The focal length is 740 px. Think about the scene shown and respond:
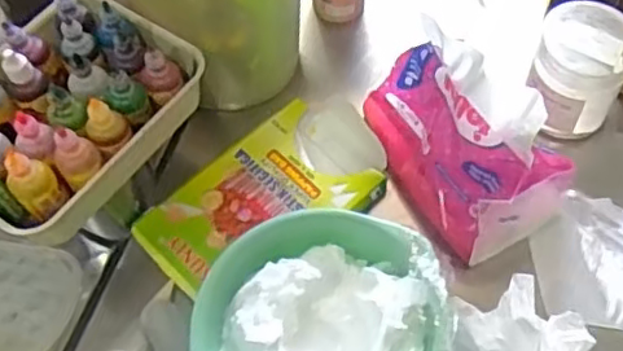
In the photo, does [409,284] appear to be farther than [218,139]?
No

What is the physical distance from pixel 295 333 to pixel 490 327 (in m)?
0.16

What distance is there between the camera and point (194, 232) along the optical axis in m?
0.66

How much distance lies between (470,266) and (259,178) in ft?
0.67

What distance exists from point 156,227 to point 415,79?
0.26 m

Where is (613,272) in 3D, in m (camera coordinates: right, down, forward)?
(0.132, 0.043, 0.312)

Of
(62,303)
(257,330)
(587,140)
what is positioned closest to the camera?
(257,330)

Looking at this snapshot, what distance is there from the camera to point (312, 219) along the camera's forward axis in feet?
1.96

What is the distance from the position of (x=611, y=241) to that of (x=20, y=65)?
1.449ft

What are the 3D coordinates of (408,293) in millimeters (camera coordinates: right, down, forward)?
(75, 91, 569)

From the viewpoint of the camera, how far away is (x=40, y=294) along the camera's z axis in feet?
2.06

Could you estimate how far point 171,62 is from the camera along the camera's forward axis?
23.40 inches

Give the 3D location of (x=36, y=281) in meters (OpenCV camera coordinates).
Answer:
(-0.217, 0.085, 0.629)

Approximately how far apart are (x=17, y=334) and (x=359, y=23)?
0.42m

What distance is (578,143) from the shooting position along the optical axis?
69.2 cm

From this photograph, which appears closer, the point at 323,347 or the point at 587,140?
the point at 323,347

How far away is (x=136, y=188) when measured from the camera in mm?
685

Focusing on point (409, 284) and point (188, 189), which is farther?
point (188, 189)

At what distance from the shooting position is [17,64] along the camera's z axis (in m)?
0.57

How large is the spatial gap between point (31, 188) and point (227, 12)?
0.20 metres

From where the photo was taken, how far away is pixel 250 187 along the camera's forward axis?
26.57 inches

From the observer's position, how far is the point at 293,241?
60.1 centimetres

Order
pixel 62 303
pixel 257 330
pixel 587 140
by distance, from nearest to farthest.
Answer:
pixel 257 330 → pixel 62 303 → pixel 587 140
